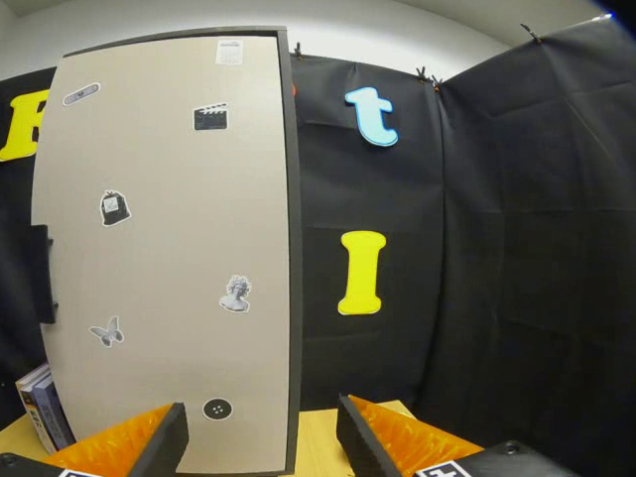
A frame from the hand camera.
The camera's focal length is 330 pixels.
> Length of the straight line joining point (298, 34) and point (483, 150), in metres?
About 0.94 metres, straight-line.
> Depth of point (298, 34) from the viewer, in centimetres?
It's 114 centimetres away.
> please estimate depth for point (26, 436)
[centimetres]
Estimated at 39 centimetres.
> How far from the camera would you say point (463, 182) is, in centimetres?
Close to 115 centimetres.
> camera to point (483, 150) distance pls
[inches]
Roughly 41 inches.
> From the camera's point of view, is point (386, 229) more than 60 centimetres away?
Yes.
